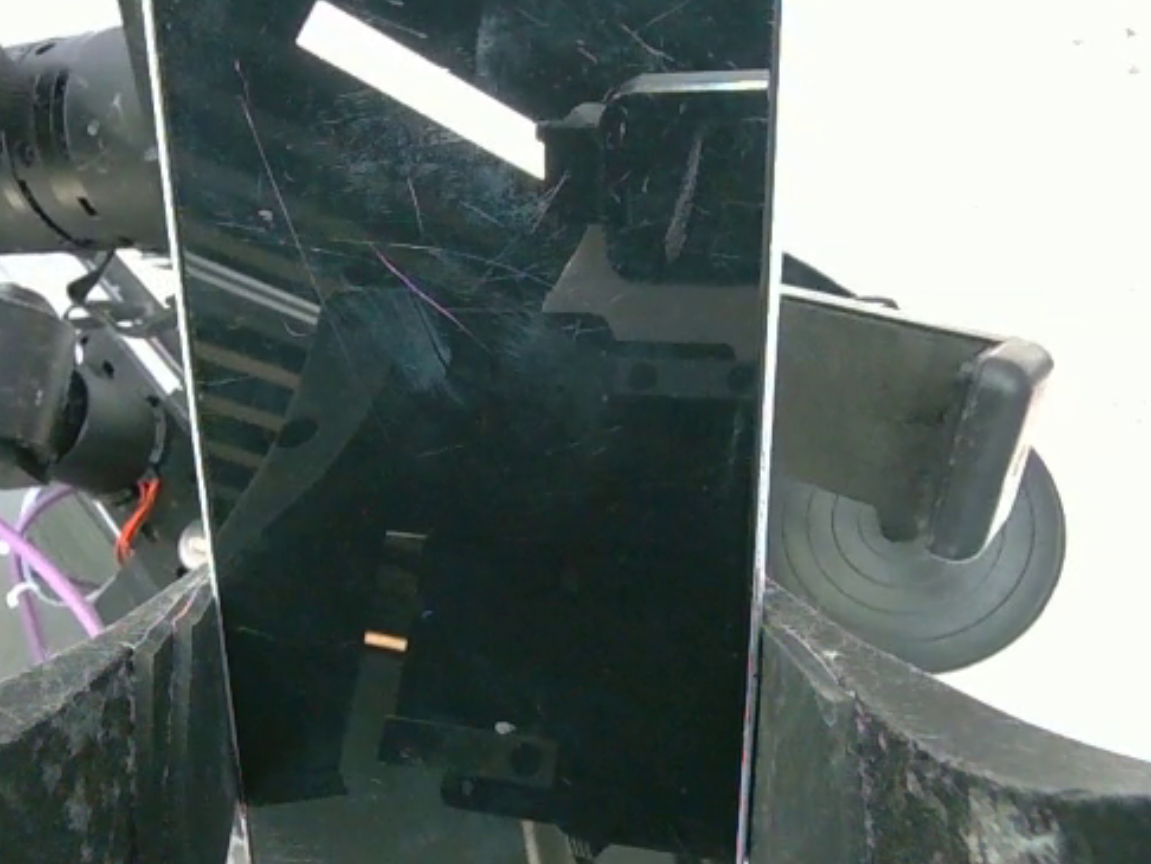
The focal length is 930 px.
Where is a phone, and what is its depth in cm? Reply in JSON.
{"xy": [463, 117], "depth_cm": 9.8}
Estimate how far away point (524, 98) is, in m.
0.098
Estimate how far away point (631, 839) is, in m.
0.123
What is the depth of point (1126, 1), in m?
0.388
